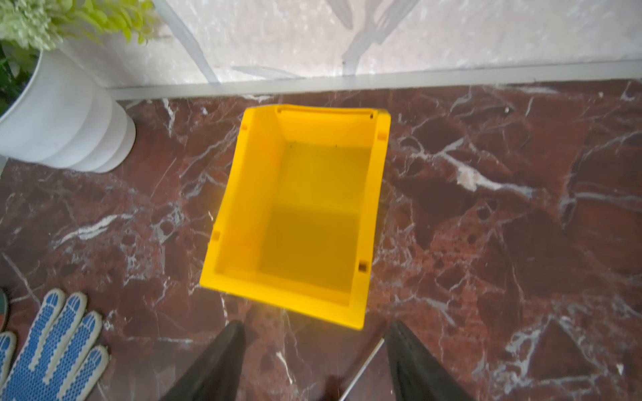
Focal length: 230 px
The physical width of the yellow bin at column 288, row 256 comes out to 11.8 cm.
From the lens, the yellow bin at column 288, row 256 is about 23.5 cm away.
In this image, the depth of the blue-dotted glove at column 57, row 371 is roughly 24.9 cm.
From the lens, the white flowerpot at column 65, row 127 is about 23.9 cm away.
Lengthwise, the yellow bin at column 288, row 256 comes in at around 16.7 cm.
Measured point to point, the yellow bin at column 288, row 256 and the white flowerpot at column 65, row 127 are 26.8 cm apart.
